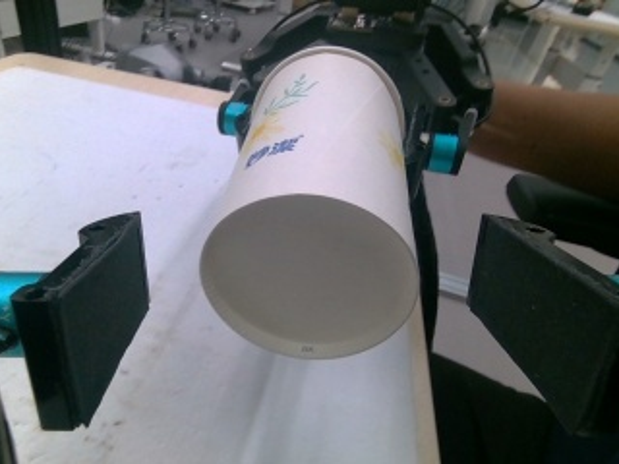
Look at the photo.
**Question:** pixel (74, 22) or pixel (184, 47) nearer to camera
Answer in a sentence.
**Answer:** The nearer to the camera, of pixel (74, 22) and pixel (184, 47), is pixel (74, 22).

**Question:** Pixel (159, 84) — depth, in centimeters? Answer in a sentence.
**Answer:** The distance between the lens and pixel (159, 84) is 58.1 centimeters.

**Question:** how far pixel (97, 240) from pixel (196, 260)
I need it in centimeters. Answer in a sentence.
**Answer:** The straight-line distance between pixel (97, 240) and pixel (196, 260) is 20.8 centimeters.

